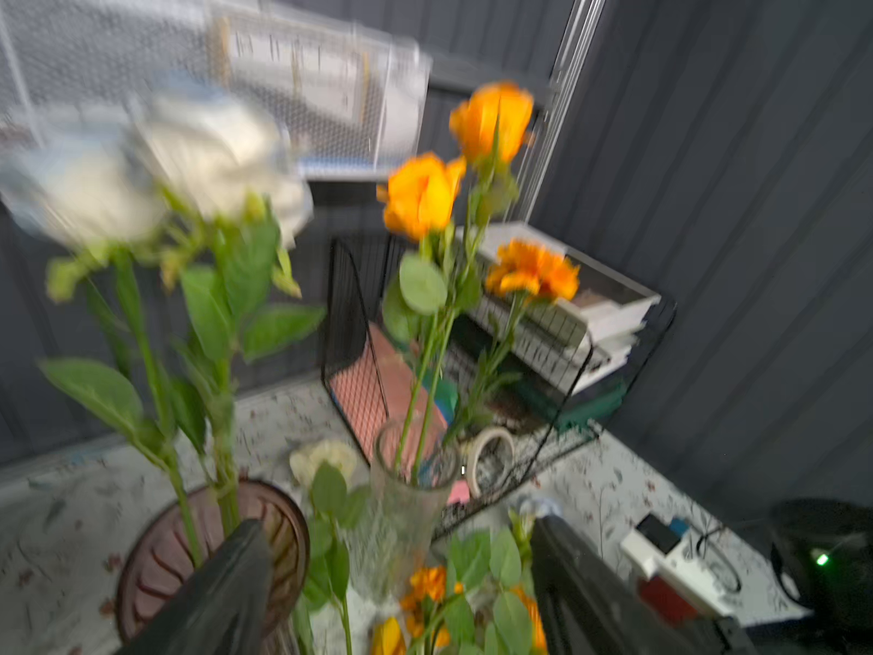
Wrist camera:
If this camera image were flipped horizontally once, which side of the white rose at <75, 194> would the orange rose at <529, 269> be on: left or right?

left

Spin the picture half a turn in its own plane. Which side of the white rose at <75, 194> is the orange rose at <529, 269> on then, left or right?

left

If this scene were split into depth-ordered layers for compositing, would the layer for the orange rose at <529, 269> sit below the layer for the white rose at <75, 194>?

yes

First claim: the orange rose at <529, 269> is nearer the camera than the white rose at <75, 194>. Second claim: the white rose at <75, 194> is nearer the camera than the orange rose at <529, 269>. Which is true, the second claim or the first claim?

the second claim

